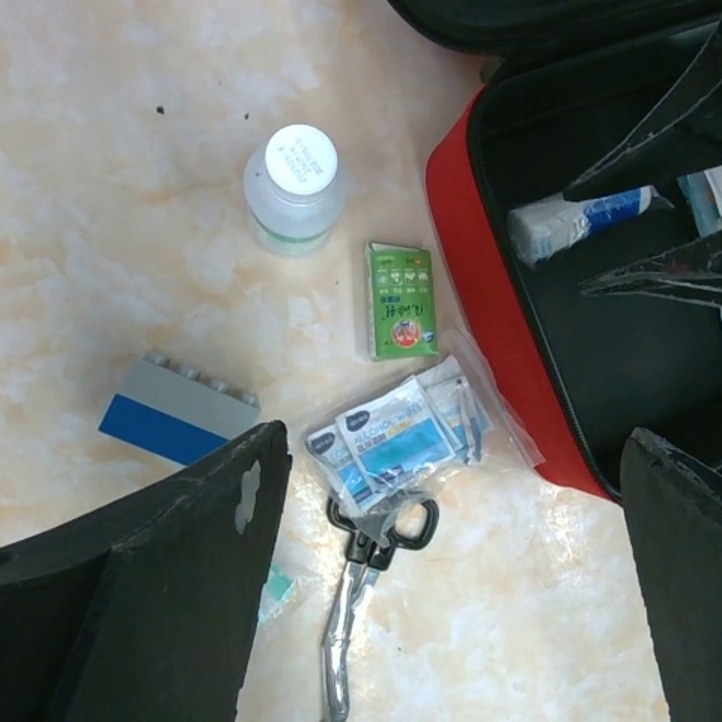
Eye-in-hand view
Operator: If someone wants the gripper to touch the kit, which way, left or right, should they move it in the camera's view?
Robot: Right.
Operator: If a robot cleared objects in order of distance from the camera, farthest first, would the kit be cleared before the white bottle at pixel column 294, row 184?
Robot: Yes.
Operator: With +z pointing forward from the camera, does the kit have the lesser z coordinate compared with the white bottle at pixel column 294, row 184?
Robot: No.
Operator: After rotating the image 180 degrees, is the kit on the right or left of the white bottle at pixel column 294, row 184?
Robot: Left.
